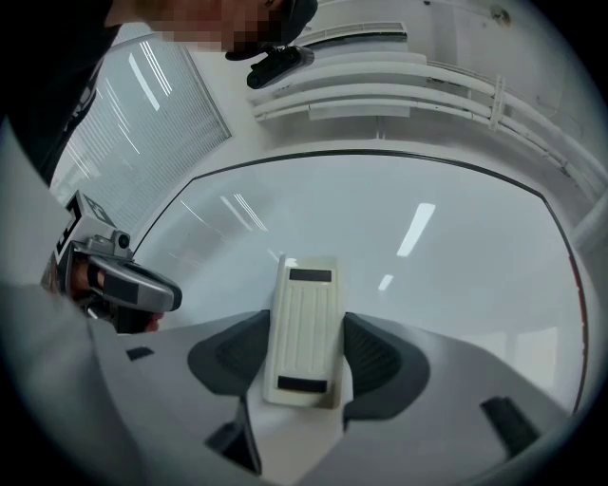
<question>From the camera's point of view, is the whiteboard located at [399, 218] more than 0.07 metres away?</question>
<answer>yes</answer>
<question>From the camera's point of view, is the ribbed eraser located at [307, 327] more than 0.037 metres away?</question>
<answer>yes</answer>
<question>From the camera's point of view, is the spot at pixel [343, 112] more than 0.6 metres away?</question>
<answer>yes</answer>
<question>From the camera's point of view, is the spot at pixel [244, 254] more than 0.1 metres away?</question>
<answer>yes</answer>
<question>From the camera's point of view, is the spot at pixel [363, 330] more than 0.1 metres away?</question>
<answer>no</answer>
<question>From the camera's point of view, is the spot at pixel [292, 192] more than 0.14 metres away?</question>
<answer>yes</answer>
